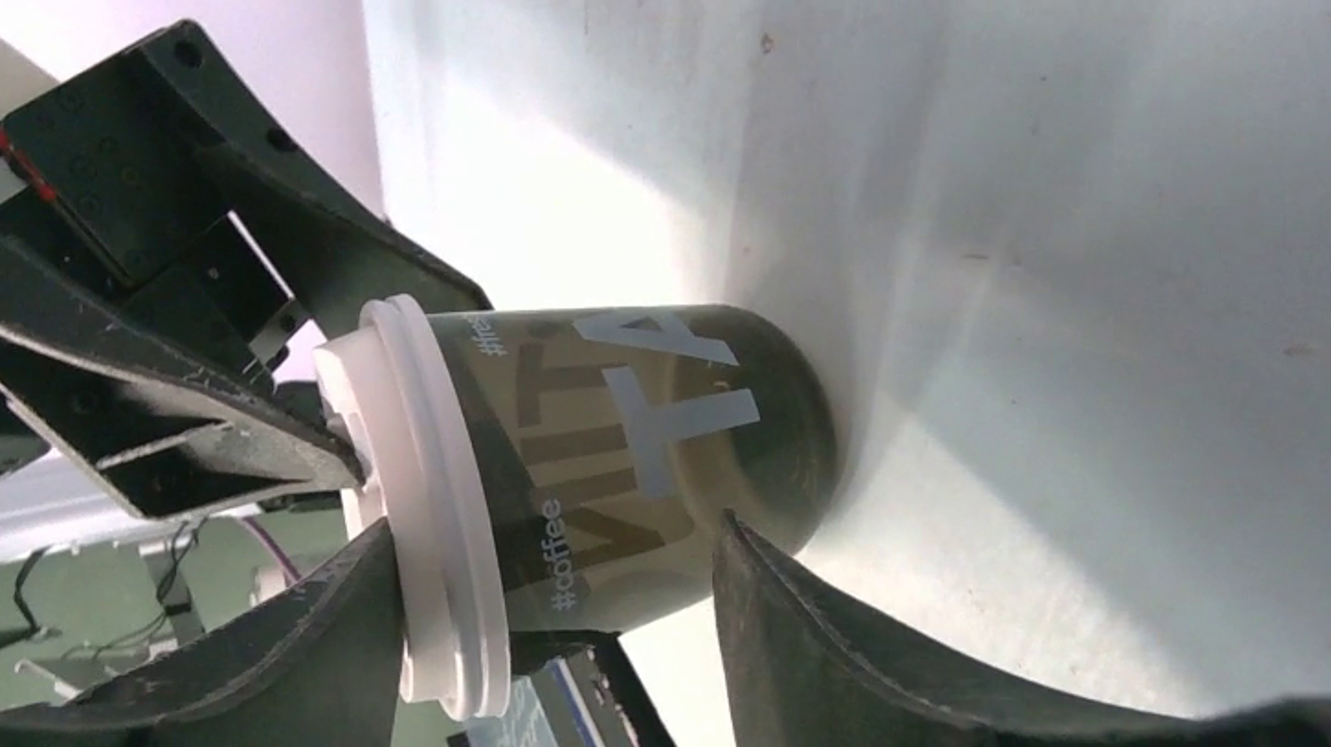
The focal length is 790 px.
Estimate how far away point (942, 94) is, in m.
0.134
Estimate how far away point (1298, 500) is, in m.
0.097
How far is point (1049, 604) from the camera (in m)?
0.134
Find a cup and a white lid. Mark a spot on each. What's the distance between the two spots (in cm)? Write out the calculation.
Cup: pixel (566, 432), depth ≈ 14.7 cm
White lid: pixel (388, 390), depth ≈ 14.4 cm
Difference across the image ≈ 3.3 cm
Depth difference = 14.7 - 14.4 = 0.3 cm
Distance = √(difference across the image² + depth difference²) = √(3.3² + 0.3²) = 3.3 cm
